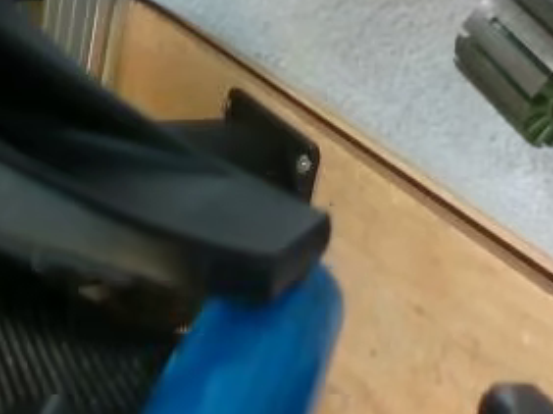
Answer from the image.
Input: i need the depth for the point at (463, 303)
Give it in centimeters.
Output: 46.6 cm.
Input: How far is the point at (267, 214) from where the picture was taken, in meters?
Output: 0.148 m.
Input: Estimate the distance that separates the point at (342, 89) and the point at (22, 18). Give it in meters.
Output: 0.349 m.
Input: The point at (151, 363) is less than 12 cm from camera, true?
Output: No.
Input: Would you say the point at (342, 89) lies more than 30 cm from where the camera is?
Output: Yes.
